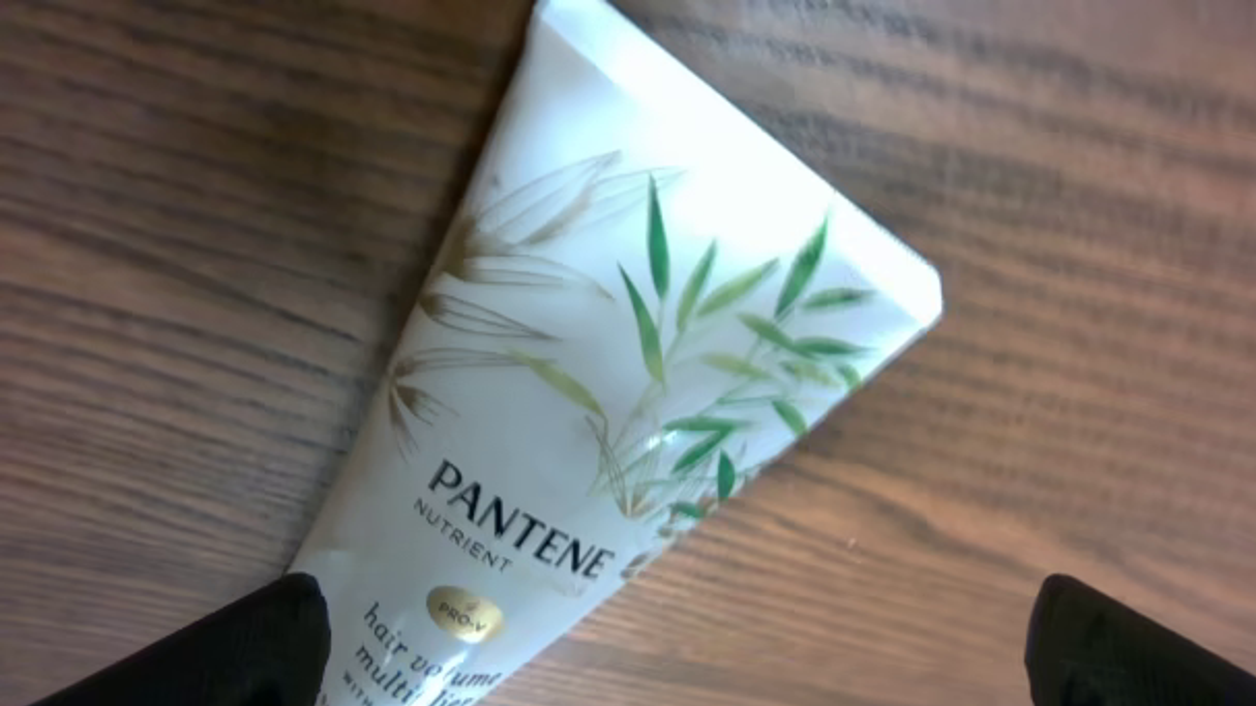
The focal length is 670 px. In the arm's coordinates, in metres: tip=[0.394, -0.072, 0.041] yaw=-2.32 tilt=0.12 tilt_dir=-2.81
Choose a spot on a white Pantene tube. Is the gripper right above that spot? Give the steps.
White Pantene tube: pixel (669, 299)
Where the gripper would land: (648, 535)
Gap right in the picture ~ 0.004 m
Gap up in the picture ~ 0.037 m
Picture right, in the arm's axes = (cos(yaw), sin(yaw)) = (cos(-2.32), sin(-2.32)) = (-0.681, -0.732)
Picture up, in the arm's axes = (-sin(yaw), cos(yaw)) = (0.732, -0.681)
Move = gap right * picture right + gap up * picture up = 0.004 * (-0.681, -0.732) + 0.037 * (0.732, -0.681) = (0.024, -0.028) m
New position = tip + move = (0.394, -0.072) + (0.024, -0.028) = (0.418, -0.100) m
Length of the move = sqrt(0.024**2 + (-0.028)**2) = 0.037 m
Lined up (within 0.02 m)? 0.037 >= 0.02, so no
